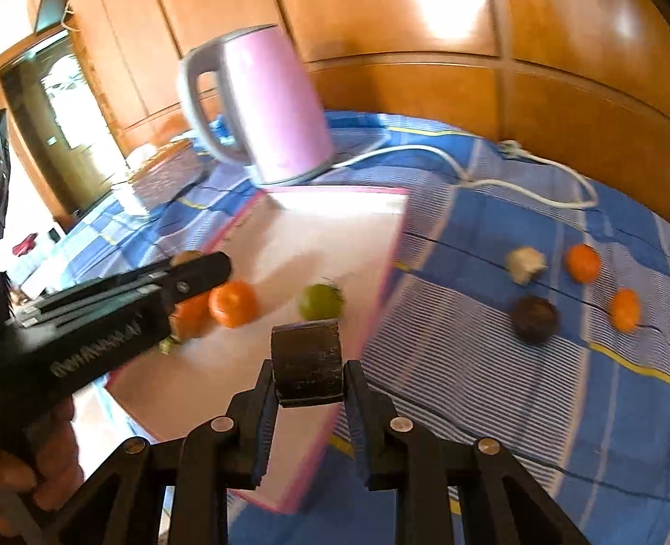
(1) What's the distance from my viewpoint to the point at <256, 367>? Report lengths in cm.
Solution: 21.1
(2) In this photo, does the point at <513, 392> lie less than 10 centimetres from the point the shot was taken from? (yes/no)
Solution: no
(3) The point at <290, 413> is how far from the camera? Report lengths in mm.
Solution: 181
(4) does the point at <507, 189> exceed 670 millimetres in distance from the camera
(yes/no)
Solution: no
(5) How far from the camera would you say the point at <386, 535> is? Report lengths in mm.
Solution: 116
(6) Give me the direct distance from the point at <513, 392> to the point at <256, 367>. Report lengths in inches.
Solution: 7.5
